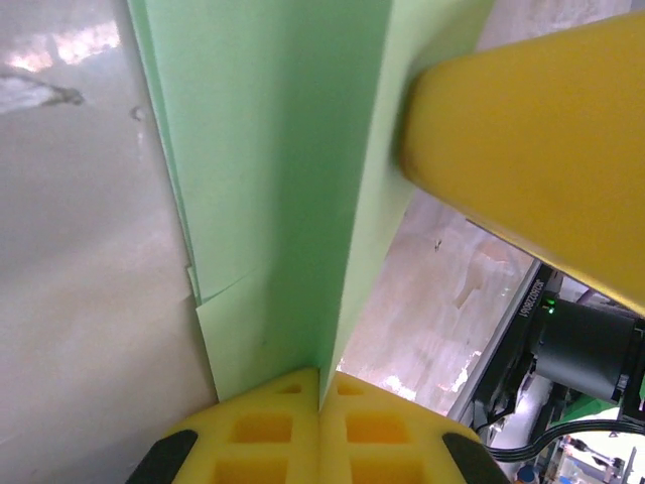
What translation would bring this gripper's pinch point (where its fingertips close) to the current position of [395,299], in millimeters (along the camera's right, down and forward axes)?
(24, -17, 31)

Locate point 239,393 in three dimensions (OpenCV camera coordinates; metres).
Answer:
(-0.015, 0.029, 0.077)

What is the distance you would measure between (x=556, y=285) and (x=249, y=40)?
36.6cm

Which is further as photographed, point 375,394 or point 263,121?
point 375,394

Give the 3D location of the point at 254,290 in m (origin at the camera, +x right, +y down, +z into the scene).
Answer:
(-0.011, 0.008, 0.070)

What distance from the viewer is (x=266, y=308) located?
7.2cm

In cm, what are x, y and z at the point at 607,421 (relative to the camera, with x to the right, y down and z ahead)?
(19.9, 12.1, 26.8)

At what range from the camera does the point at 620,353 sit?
10.39 inches

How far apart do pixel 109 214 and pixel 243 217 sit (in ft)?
0.063

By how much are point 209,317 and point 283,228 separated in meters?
0.019

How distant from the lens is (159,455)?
0.058m

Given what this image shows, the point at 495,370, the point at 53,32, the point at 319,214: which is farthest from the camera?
the point at 495,370

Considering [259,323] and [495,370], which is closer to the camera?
[259,323]

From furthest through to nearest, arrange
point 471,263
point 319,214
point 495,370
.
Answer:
point 495,370
point 471,263
point 319,214

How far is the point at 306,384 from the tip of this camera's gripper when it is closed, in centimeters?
1.4

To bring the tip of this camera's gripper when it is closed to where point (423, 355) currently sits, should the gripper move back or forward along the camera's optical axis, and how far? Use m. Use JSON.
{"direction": "forward", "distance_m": 0.063}

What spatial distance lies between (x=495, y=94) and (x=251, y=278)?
45mm

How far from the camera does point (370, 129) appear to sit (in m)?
0.052

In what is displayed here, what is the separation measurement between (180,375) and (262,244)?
0.026 metres

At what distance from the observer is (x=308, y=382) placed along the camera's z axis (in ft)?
0.270

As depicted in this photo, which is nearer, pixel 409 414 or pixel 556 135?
pixel 556 135

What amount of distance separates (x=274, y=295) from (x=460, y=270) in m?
0.116

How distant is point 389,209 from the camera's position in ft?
0.222

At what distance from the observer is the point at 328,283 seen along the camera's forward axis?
0.069 meters

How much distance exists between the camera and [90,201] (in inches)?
1.94

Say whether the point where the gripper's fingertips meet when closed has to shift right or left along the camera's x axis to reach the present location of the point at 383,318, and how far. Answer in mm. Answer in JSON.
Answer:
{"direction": "right", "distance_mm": 20}

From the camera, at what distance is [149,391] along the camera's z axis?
0.063 m
